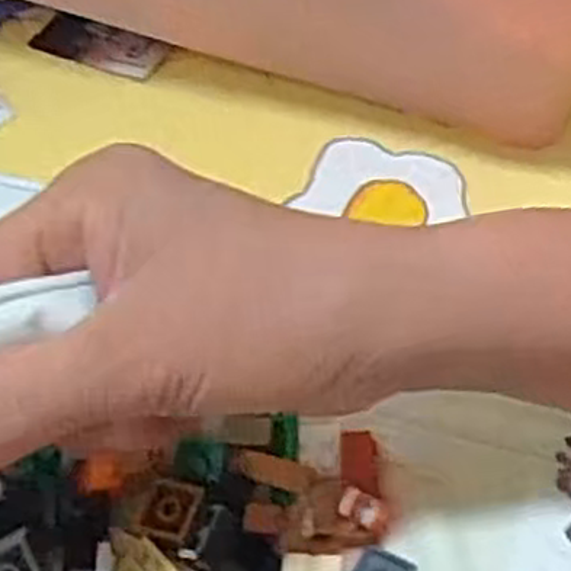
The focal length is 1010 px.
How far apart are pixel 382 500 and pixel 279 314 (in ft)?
0.307

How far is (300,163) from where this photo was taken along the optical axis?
420 mm

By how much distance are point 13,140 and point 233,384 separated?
0.218m

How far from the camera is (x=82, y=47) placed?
442 mm

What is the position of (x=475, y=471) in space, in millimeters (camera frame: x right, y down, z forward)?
(58, 56, 315)

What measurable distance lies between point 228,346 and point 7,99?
0.780 feet

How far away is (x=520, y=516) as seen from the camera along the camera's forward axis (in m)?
0.304

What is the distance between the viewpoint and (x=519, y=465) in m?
0.315

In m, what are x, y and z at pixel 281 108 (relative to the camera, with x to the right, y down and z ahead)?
(-0.002, -0.074, 0.421)

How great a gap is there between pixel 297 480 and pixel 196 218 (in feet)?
0.325

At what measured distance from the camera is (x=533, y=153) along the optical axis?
40.8 cm

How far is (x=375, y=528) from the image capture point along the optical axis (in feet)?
0.982

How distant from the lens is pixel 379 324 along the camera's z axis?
0.241m

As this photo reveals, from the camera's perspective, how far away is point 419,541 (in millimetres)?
301

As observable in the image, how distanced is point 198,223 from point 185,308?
0.075 ft

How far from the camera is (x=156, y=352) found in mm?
233

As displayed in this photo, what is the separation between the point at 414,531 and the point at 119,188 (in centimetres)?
13.1

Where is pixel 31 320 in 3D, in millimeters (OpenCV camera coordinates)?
(-59, 7, 256)
